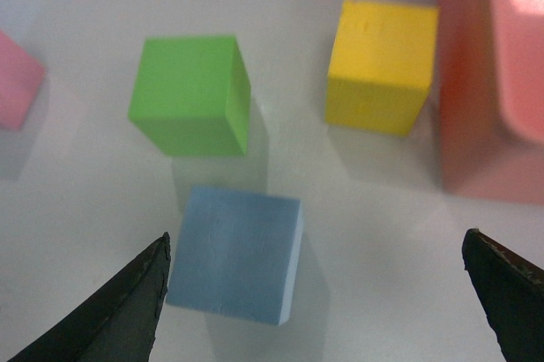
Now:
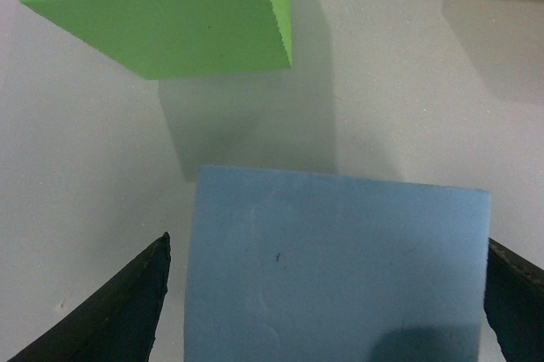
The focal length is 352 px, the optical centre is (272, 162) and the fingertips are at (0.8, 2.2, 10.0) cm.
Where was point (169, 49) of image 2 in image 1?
[183, 141]
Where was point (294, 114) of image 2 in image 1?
[245, 180]
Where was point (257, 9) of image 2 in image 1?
[224, 129]
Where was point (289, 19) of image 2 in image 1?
[246, 132]
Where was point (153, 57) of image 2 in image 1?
[174, 144]
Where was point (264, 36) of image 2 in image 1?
[228, 140]
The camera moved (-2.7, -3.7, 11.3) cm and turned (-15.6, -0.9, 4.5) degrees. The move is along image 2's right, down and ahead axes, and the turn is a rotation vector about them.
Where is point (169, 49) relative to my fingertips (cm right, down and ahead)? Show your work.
Match in image 1: (183, 141)
Lens distortion: small, but the shift is too small to rely on once the turn is undone
Depth ≈ 11.9 cm
Right of the camera = (x - centre x) · depth / focal length = (169 - 272) · 11.9 / 352 = -3.5 cm
Down from the camera = (y - centre y) · depth / focal length = (49 - 162) · 11.9 / 352 = -3.8 cm
Offset = (right, down, depth) - fingertips = (-3.5, -3.8, 11.9) - (0.8, 2.2, 10.0) = (-4.3, -6.0, 1.9) cm
Between the fingers? no
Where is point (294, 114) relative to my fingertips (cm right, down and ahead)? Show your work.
Match in image 1: (245, 180)
Lens distortion: small
Corrected for the turn = (245, 180) rotated by (15.6, 0.9, -4.5) degrees = (248, 85)
Parallax in x = 248 - 294 = -46 px
Pixels from centre = 248 - 272 = -24 px
Depth = (focal length · move right - pixels from centre · move ahead) / parallax = (352 · (-2.7) - (-24) · 11.3) / (-46) = (-950.4 - (-271.2)) / (-46) = -679.2 / (-46) = 14.8 cm
Right of the camera = (x - centre x) · depth / focal length = (294 - 272) · 14.8 / 352 = 0.9 cm
Down from the camera = (y - centre y) · depth / focal length = (114 - 162) · 14.8 / 352 = -2.0 cm
Offset = (right, down, depth) - fingertips = (0.9, -2.0, 14.8) - (0.8, 2.2, 10.0) = (0.1, -4.2, 4.8) cm
Between the fingers? no
